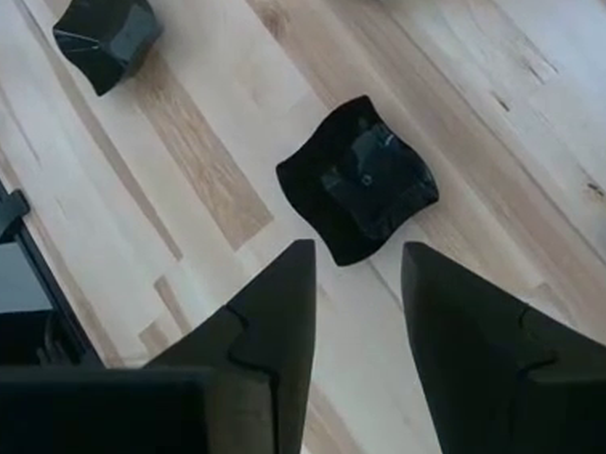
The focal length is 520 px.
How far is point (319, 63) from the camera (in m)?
0.384
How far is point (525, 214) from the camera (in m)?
0.331
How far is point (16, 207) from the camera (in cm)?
50.9
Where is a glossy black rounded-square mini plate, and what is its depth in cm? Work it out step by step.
Pixel: (358, 180)
Edge pixels: (314, 132), (395, 230)
Size in the image = sqrt((395 - 314)^2 + (230 - 132)^2) = 127 px
Physical size ≈ 8.5 cm
Depth = focal length * physical size / size in the image = 520 * 8.5 / 127 = 34.8 cm
